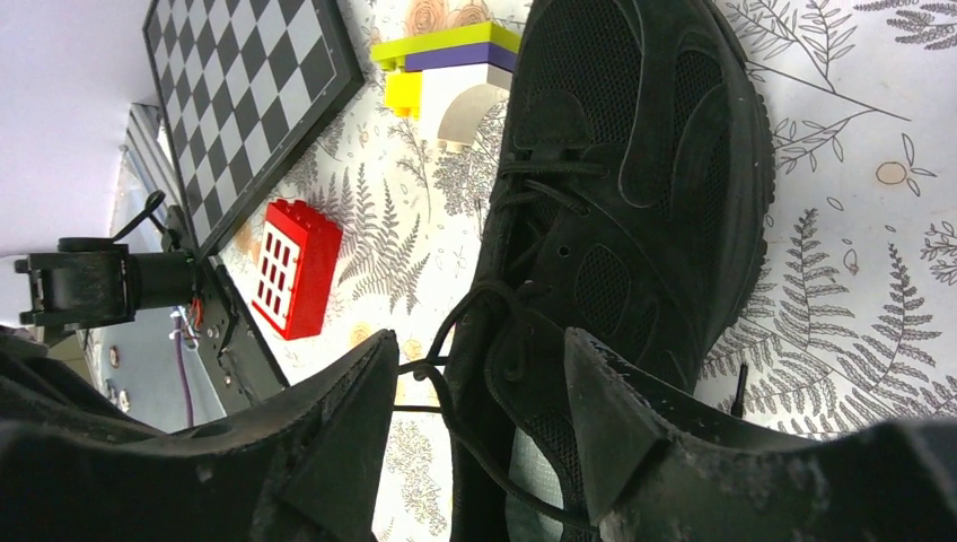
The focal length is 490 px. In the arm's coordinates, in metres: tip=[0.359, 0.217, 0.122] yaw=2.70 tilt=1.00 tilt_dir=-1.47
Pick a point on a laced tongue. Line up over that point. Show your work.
Laced tongue: at (490, 287)
Spot straight below the gripper: (521, 326)
Offset right in the picture ≈ -0.012 m
Offset up in the picture ≈ 0.013 m
Picture right, in the arm's axes = (cos(yaw), sin(yaw)) = (cos(2.70), sin(2.70)) = (-0.904, 0.427)
Picture up, in the arm's axes = (-sin(yaw), cos(yaw)) = (-0.427, -0.904)
Move = offset right × picture right + offset up × picture up = -0.012 × (-0.904, 0.427) + 0.013 × (-0.427, -0.904) = (0.005, -0.017) m
New position = tip + move = (0.359, 0.217) + (0.005, -0.017) = (0.364, 0.200) m
Length of the move = √(0.005² + (-0.017)²) = 0.018 m
Lined up before the move (within 0.02 m)? 0.018 < 0.02, so yes
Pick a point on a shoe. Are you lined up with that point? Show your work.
Shoe: at (623, 253)
Spot straight below the gripper: (521, 326)
Offset right in the picture ≈ 0.026 m
Offset up in the picture ≈ 0.025 m
Picture right, in the arm's axes = (cos(yaw), sin(yaw)) = (cos(2.70), sin(2.70)) = (-0.904, 0.427)
Picture up, in the arm's axes = (-sin(yaw), cos(yaw)) = (-0.427, -0.904)
Move = offset right × picture right + offset up × picture up = 0.026 × (-0.904, 0.427) + 0.025 × (-0.427, -0.904) = (-0.034, -0.011) m
New position = tip + move = (0.359, 0.217) + (-0.034, -0.011) = (0.325, 0.206) m
Length of the move = √((-0.034)² + (-0.011)²) = 0.036 m
Lined up (within 0.02 m)? 0.036 ≥ 0.02, so no
